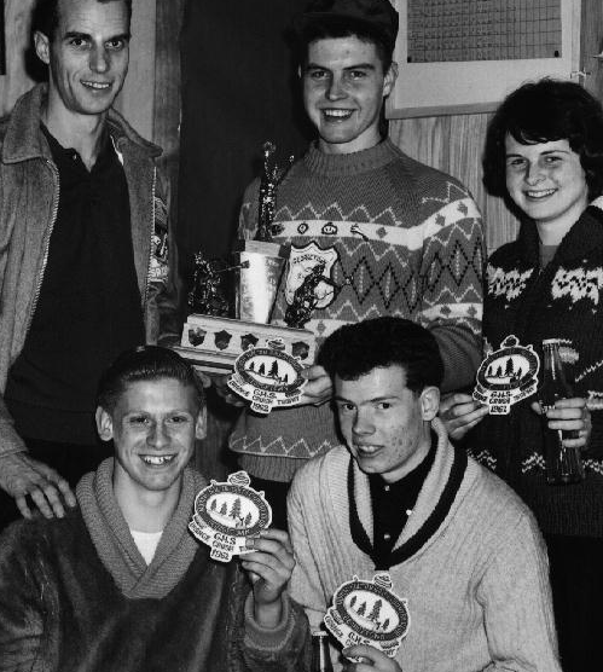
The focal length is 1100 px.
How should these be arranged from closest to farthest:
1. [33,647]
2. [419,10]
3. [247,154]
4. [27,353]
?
[33,647], [27,353], [419,10], [247,154]

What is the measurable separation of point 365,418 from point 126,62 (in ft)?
3.94

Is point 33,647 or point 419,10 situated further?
point 419,10

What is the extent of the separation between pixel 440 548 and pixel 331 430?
1.59 feet

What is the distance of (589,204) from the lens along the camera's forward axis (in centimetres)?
288

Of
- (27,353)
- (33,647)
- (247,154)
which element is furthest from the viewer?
(247,154)

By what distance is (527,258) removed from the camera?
2.96 m

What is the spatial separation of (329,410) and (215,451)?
154 cm

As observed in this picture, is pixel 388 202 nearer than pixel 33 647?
No

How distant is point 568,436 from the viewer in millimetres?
2654

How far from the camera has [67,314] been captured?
287 centimetres

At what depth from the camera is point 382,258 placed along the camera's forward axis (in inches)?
113

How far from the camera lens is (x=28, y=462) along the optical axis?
8.67ft

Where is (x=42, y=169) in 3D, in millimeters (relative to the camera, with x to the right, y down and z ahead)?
(-673, -432, 2866)

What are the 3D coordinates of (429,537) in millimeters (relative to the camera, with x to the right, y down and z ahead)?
(296, 465, 2548)

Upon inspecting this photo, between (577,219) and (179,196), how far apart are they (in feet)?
6.33

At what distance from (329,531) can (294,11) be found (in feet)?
7.22

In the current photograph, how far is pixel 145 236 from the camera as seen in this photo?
305 cm

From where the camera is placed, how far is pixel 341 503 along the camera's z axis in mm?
2645

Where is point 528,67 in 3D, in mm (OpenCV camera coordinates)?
(694, -821, 3355)

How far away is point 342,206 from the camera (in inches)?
115

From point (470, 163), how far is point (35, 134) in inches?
54.7

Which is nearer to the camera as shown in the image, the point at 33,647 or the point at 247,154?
the point at 33,647
